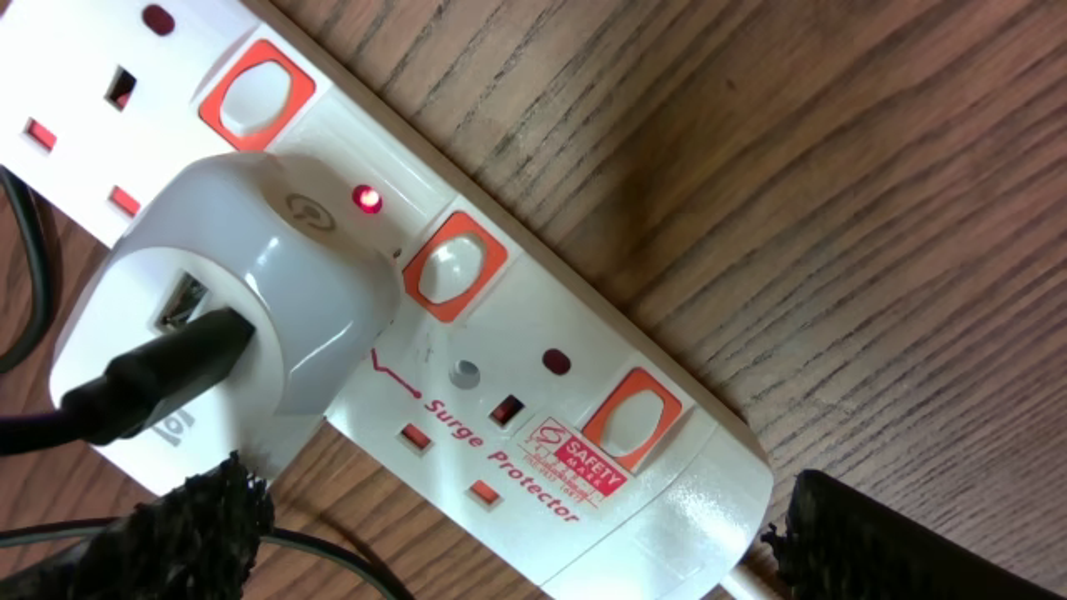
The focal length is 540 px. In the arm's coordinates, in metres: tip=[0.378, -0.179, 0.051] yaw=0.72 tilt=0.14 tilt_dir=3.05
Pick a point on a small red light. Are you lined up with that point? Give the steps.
Small red light: pixel (364, 194)
Going straight down, the gripper lands at: (541, 407)
Offset right in the picture ~ -0.039 m
Offset up in the picture ~ 0.047 m
Picture right, in the arm's axes = (cos(yaw), sin(yaw)) = (cos(0.72), sin(0.72)) = (0.752, 0.659)
Picture up, in the arm's axes = (-sin(yaw), cos(yaw)) = (-0.659, 0.752)
Move = offset right * picture right + offset up * picture up = -0.039 * (0.752, 0.659) + 0.047 * (-0.659, 0.752) = (-0.060, 0.010) m
Goal = tip + move = (0.378, -0.179) + (-0.060, 0.010) = (0.318, -0.169) m
Distance to move = sqrt((-0.060)**2 + 0.010**2) = 0.061 m
Lined up (within 0.02 m)? 0.061 >= 0.02, so no
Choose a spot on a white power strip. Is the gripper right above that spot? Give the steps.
White power strip: pixel (517, 400)
Going straight down, the gripper lands at: (541, 407)
Offset right in the picture ~ -0.006 m
Offset up in the picture ~ 0.001 m
Picture right, in the arm's axes = (cos(yaw), sin(yaw)) = (cos(0.72), sin(0.72)) = (0.752, 0.659)
Picture up, in the arm's axes = (-sin(yaw), cos(yaw)) = (-0.659, 0.752)
Move = offset right * picture right + offset up * picture up = -0.006 * (0.752, 0.659) + 0.001 * (-0.659, 0.752) = (-0.005, -0.003) m
Goal = tip + move = (0.378, -0.179) + (-0.005, -0.003) = (0.373, -0.182) m
Distance to move = sqrt((-0.005)**2 + (-0.003)**2) = 0.006 m
Lined up (within 0.02 m)? 0.006 < 0.02, so yes
